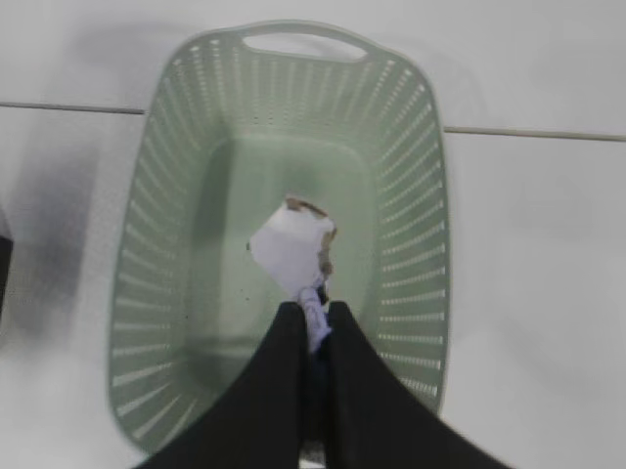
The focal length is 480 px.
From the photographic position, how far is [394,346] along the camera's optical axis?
0.911ft

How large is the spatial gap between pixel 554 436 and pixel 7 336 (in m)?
0.337

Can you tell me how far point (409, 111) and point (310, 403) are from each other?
210 millimetres

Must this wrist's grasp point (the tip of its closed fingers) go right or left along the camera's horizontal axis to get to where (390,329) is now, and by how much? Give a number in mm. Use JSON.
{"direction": "right", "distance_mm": 47}

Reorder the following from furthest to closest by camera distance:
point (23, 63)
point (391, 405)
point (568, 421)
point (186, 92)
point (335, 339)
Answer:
point (23, 63) > point (568, 421) > point (186, 92) > point (335, 339) > point (391, 405)

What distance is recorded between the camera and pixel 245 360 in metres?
0.294

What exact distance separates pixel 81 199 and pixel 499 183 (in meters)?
0.284

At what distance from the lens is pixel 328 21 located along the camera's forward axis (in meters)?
0.362

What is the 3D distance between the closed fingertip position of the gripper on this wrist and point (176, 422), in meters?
0.147

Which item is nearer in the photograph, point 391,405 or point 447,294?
point 391,405

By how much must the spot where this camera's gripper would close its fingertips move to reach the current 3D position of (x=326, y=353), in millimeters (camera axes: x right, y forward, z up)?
(4, -23, -3)

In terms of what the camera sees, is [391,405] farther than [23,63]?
No

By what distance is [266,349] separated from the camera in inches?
3.65

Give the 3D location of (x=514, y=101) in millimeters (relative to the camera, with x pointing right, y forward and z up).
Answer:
(149, 362, 86)

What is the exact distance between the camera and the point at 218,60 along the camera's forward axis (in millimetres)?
266

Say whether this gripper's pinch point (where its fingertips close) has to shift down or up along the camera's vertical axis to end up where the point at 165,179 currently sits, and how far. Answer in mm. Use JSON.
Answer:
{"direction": "up", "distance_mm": 46}

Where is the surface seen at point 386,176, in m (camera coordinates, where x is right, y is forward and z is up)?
(0.047, 0.314, 0.026)

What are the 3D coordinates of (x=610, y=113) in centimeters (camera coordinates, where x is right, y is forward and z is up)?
(22.5, 36.9, 7.8)

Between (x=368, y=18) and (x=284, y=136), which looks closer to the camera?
(x=284, y=136)

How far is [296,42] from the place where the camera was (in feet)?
1.158

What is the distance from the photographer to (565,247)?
33.7 cm

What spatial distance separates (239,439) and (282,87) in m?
0.249

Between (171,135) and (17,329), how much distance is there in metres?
0.148

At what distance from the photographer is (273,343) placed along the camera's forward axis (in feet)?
0.311

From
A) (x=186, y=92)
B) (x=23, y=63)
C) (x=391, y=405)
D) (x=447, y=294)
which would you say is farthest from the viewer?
(x=23, y=63)

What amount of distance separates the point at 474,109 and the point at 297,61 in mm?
155

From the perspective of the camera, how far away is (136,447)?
7.50 inches
